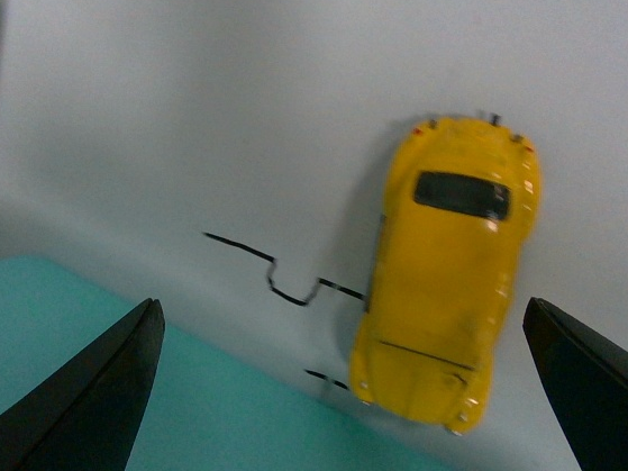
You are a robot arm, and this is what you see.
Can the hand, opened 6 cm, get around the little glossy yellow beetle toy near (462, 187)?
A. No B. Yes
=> B
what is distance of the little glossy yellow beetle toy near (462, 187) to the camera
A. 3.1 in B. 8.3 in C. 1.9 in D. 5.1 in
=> D
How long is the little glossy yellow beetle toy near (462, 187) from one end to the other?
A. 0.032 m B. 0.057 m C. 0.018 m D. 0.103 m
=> D
